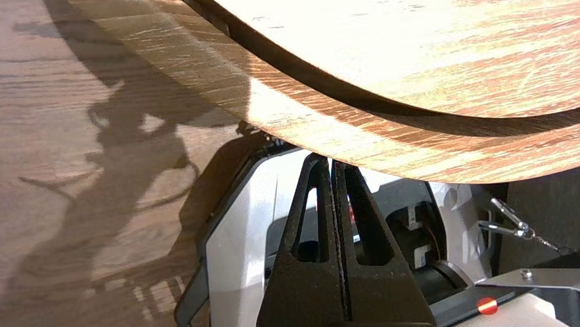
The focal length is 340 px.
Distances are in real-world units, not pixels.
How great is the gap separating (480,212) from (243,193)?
0.410m

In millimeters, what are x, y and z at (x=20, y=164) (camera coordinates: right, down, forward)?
(-527, 2, 671)

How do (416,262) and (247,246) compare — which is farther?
(416,262)

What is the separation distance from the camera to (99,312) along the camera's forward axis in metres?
0.784

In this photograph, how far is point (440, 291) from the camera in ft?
1.315

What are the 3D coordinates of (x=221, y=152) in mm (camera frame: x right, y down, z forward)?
(-154, -26, 764)

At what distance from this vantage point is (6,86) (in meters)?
0.634

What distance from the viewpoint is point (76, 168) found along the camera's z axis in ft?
2.291

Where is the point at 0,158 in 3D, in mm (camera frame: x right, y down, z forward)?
(-554, -9, 661)

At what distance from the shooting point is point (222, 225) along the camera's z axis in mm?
482

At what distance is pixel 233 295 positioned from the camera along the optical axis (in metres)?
0.505

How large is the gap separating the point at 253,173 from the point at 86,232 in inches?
19.32

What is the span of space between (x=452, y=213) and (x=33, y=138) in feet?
2.581

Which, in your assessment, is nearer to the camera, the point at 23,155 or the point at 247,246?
the point at 247,246

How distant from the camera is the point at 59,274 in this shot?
741 millimetres

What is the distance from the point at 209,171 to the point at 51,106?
1.058ft

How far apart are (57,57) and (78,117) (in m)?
0.113

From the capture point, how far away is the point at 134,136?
2.334 feet

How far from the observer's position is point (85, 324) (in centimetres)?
78.3

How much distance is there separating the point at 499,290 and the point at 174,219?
64.8cm
